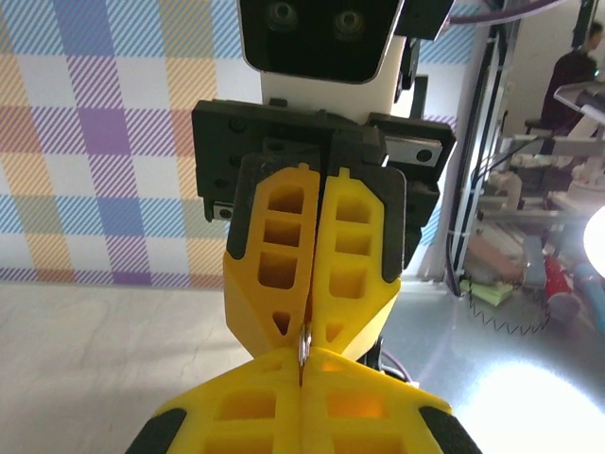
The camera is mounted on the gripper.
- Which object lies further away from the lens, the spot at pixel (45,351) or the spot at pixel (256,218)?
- the spot at pixel (45,351)
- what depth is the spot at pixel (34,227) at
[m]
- roughly 0.789 m
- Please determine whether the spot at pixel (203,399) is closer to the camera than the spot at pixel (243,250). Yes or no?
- yes
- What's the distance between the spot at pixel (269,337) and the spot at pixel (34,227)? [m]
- roughly 0.890 m
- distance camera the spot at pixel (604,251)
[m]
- roughly 0.559 m
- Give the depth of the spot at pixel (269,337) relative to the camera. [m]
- roughly 0.096 m
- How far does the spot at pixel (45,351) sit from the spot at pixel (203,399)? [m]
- roughly 0.664 m
